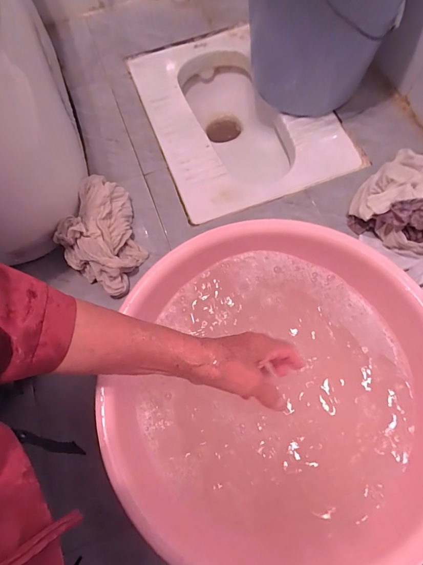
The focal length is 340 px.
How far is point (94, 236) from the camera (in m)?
0.597
